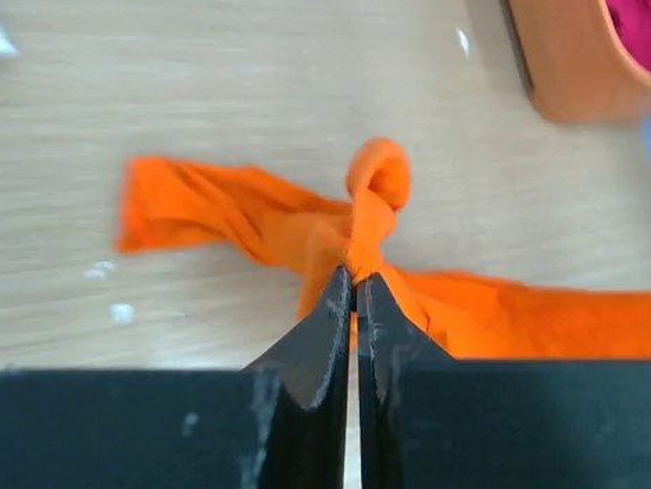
Operator: Distance of point (458, 388) from camera < 7 centimeters? Write 1 for yes and 0 for no.
Robot: 1
Operator: Next, the distance between point (53, 86) and point (533, 14). Tell me briefly.
Robot: Looks like 56.8 centimeters.
Operator: What's the range from the camera to point (585, 242)? Tell me briefly.
Robot: That's 70.2 centimeters.
Operator: depth check: point (135, 29) vs point (533, 14), which is farther
Tell me briefly.
Robot: Point (533, 14), it's more distant.
